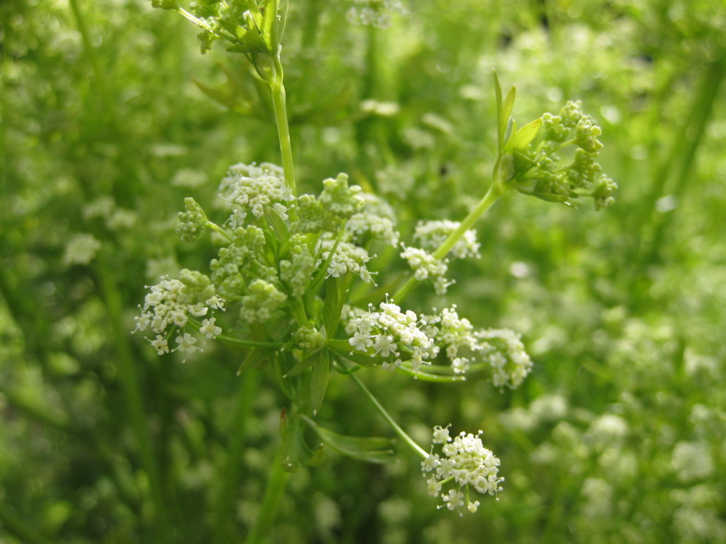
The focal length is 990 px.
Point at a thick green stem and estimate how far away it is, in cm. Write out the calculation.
Position in the image: (283, 125)
Edges: (276, 57), (293, 195)
Apparent span = sqrt((293 - 276)**2 + (195 - 57)**2) = 139 px
True span ~ 1.8 cm
Distance = focal length * true span / apparent span = 990 * 1.8 / 139 = 12.8 cm
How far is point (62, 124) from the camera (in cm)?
17.0
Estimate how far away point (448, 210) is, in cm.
17.5
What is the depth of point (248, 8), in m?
0.122
